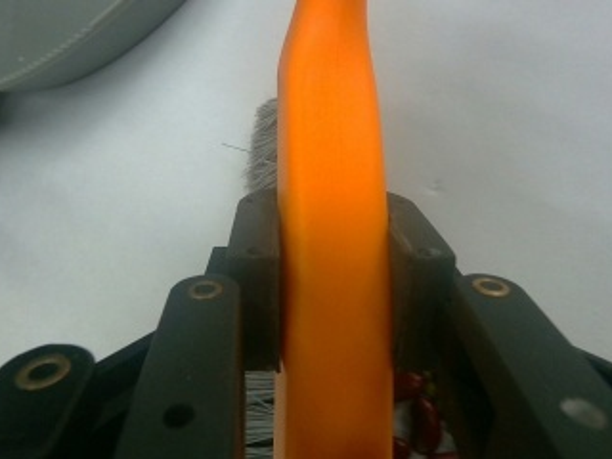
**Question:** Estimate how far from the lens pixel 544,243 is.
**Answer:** 12.3 centimetres.

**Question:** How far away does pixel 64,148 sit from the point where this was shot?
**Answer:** 18.6 centimetres.

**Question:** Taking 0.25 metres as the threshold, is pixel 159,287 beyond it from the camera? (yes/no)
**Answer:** No.

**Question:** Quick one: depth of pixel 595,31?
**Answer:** 13.4 centimetres.

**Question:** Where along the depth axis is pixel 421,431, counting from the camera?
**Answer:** 11.9 centimetres.

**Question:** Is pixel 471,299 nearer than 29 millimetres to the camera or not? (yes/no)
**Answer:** No.

